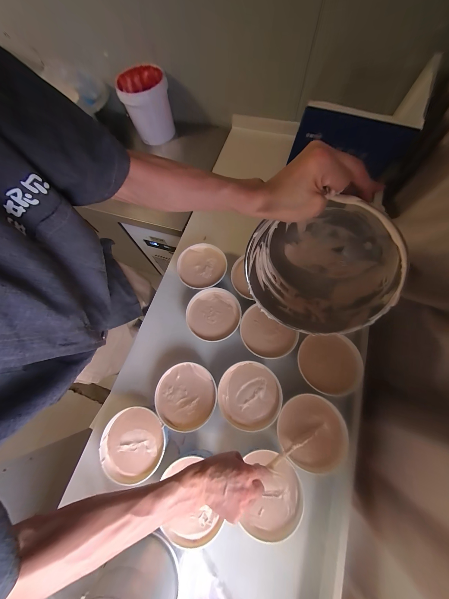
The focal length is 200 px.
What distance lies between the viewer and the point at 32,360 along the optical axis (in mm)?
205

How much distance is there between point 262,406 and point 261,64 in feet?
2.767

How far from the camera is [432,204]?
1.652 ft

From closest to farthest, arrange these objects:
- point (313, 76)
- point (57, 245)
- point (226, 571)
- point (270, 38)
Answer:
point (57, 245) < point (270, 38) < point (226, 571) < point (313, 76)

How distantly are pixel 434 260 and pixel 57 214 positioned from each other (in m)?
0.734

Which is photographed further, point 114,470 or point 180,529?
point 114,470

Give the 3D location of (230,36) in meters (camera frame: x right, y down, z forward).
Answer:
(0.014, -0.585, 0.443)

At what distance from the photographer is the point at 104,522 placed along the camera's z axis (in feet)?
0.888

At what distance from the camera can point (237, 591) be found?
16.89 inches

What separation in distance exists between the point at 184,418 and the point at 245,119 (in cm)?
115.7

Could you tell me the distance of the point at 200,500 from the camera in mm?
335

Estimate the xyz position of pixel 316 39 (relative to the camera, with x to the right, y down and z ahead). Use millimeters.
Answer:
(187, -527, 403)

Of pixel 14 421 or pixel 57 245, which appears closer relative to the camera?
pixel 14 421

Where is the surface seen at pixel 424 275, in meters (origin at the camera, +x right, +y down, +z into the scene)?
(0.510, -0.061, 0.507)

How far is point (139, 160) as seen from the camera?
0.283 meters

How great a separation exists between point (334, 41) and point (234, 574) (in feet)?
3.898

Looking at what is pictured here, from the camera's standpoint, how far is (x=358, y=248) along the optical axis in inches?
16.74

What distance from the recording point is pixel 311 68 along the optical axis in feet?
1.614

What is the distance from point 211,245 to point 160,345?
0.372 meters

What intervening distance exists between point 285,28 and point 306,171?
39.4cm

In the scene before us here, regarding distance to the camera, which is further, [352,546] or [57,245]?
[352,546]

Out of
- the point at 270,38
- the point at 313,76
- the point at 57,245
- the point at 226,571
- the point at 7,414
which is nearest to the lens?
the point at 7,414

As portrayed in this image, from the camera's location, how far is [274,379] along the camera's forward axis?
51.6 centimetres
